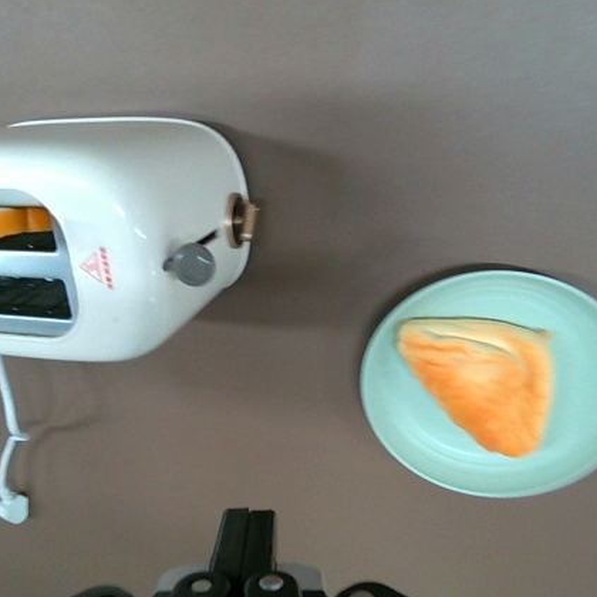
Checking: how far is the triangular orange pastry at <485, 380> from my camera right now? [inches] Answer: Close to 15.5 in.
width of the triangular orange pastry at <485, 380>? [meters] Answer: The triangular orange pastry at <485, 380>: about 0.103 m.
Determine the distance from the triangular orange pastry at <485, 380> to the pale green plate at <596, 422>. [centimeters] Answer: About 10.5 cm, straight-line.
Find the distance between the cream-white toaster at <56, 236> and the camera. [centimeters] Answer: It's 30.1 cm away.
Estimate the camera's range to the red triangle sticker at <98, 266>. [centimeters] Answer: 29.6 cm.
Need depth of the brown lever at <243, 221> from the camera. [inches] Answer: 15.5 in.
